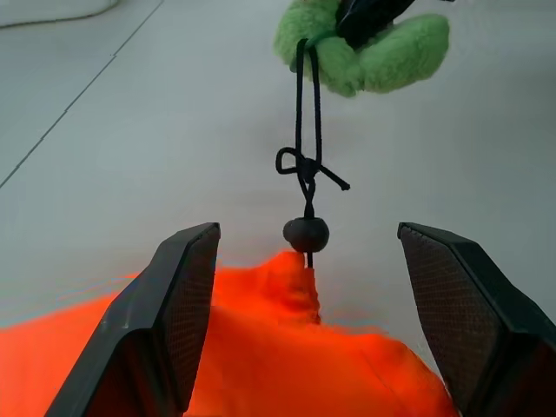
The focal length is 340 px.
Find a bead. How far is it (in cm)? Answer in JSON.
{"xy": [305, 233], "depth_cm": 13.2}
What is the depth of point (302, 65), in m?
0.141
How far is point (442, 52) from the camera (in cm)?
13.5
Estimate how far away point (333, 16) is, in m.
0.147
